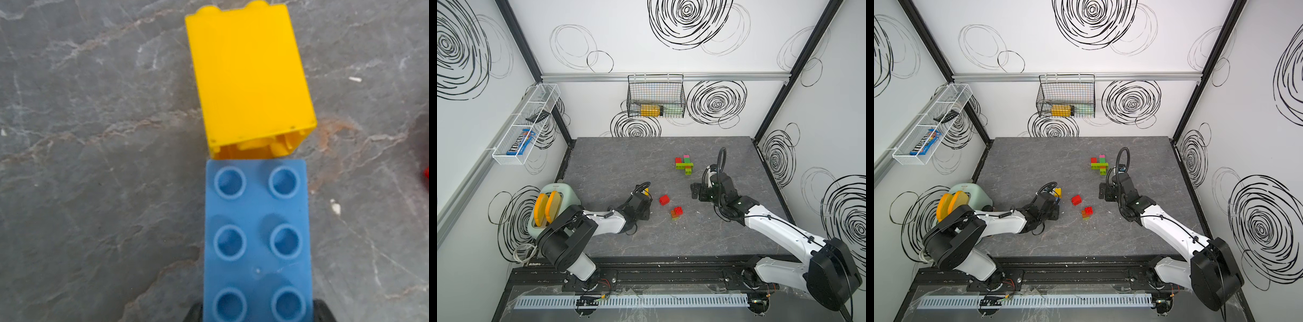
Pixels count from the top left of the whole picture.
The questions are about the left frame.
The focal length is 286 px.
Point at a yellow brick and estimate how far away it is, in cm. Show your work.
Position in the image: (248, 78)
Endpoints: (197, 90), (303, 70)
Size in the image = √((303 - 197)² + (90 - 70)²) = 108 px
True size ≈ 3.2 cm
Distance = focal length · true size / size in the image = 286 · 3.2 / 108 = 8.5 cm
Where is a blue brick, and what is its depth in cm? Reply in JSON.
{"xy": [256, 259], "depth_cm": 8.2}
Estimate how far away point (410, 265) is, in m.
0.111
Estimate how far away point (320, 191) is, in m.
0.112
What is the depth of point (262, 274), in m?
0.081
